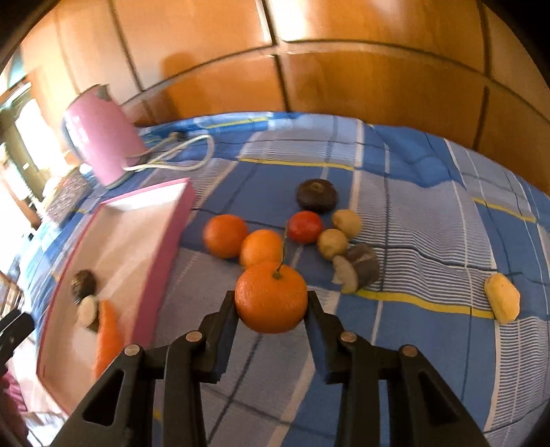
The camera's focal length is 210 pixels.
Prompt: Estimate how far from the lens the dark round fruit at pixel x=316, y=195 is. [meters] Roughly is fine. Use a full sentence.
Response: The estimated depth of the dark round fruit at pixel x=316, y=195 from the camera is 0.20m.

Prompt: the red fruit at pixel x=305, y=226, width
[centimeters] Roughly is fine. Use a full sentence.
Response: From the image, the width of the red fruit at pixel x=305, y=226 is estimated at 3cm.

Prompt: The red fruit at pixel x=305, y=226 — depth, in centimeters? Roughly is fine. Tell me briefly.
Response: The red fruit at pixel x=305, y=226 sits 18cm from the camera.

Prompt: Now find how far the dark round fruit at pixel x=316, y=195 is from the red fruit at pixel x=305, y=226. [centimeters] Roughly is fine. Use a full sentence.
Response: The red fruit at pixel x=305, y=226 and the dark round fruit at pixel x=316, y=195 sit about 4cm from each other.

